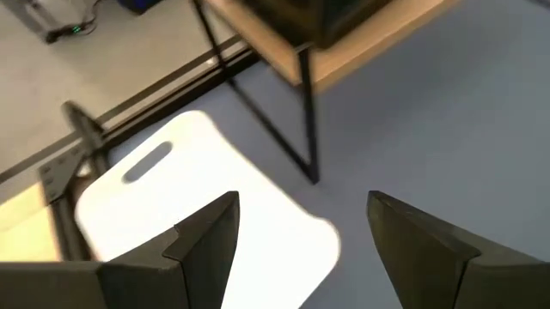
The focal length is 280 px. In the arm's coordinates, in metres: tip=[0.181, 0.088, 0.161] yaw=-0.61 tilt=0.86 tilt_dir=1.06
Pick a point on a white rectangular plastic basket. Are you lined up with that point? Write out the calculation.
White rectangular plastic basket: at (172, 214)
Where the gripper would land, going straight down: (308, 252)
Offset right in the image ≈ -0.116 m
Offset up in the image ≈ 0.037 m
Image right, in the arm's axes = (cos(yaw), sin(yaw)) = (cos(-0.61), sin(-0.61)) = (0.820, -0.573)
Image up, in the arm's axes = (-sin(yaw), cos(yaw)) = (0.573, 0.820)
Move = offset right · image right + offset up · image up = -0.116 · (0.820, -0.573) + 0.037 · (0.573, 0.820) = (-0.074, 0.097) m
Target = tip + move = (0.181, 0.088) + (-0.074, 0.097) = (0.107, 0.185) m
Distance to move = √((-0.074)² + 0.097²) = 0.122 m
Lined up (within 0.02 m)? 0.122 ≥ 0.02, so no
